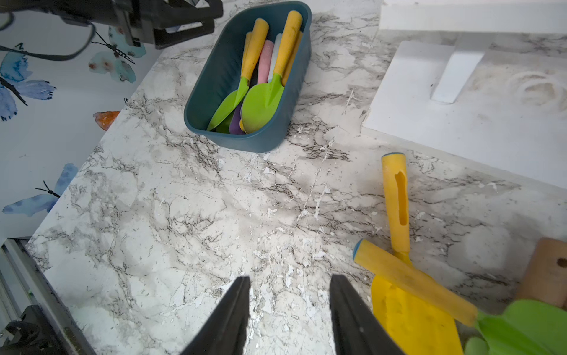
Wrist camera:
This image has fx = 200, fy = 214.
The yellow shovel lies to the gripper's right.
The yellow shovel lies at roughly 21.5 centimeters from the camera.
